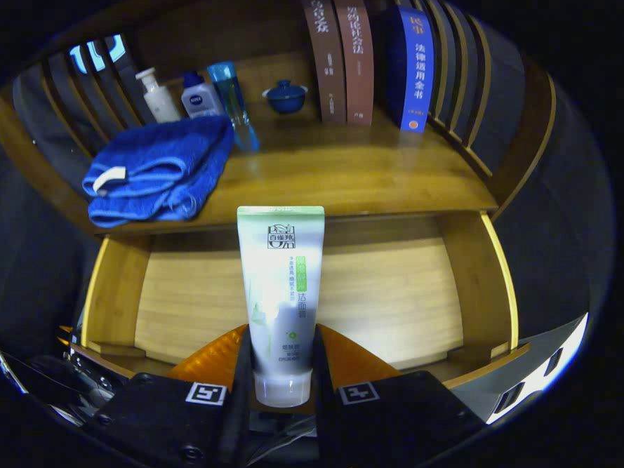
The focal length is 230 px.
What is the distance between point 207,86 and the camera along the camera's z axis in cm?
27.6

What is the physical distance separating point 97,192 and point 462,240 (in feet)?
1.555

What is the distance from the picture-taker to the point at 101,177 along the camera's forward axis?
188 millimetres

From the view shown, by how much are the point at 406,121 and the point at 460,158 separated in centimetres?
9.7

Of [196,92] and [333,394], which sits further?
[196,92]

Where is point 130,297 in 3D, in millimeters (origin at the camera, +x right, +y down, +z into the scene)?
(-278, 114, 262)

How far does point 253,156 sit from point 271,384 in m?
0.290

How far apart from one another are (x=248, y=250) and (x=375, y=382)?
89 millimetres

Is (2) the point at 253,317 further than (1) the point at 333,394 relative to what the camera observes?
Yes

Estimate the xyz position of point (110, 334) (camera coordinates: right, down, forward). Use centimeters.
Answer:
(-27.4, 16.3, 19.5)

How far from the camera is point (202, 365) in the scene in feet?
0.258

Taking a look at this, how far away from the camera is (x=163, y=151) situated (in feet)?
0.700

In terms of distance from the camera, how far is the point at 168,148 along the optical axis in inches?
8.47

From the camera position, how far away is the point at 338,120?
11.88 inches

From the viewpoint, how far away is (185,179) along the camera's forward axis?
224 mm

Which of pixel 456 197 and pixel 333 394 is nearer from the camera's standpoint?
pixel 333 394

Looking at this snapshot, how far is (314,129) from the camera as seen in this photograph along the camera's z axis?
31.2 cm

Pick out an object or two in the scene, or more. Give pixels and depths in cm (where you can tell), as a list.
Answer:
- wooden cabinet (461, 270)
- tube (279, 284): 11.1 cm
- open drawer (391, 292)
- towel (157, 172): 20.9 cm
- countertop (349, 172): 25.3 cm
